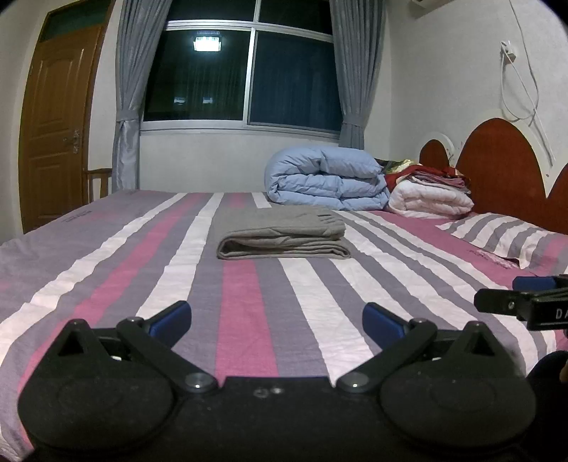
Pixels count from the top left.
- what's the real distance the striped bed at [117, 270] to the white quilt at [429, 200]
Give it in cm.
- Approx. 126.5 cm.
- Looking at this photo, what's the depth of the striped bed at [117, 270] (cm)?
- Approx. 40.8 cm.
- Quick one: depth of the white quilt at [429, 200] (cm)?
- Approx. 111.4 cm.
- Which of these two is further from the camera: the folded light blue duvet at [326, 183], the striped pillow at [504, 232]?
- The folded light blue duvet.
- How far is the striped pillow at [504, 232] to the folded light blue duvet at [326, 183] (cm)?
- Approx. 76.1 cm.
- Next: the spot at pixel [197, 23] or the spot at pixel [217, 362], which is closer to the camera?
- The spot at pixel [217, 362].
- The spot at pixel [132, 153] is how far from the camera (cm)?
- Approx. 158.6 cm.
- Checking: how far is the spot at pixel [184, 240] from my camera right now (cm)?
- Approx. 59.1 cm.
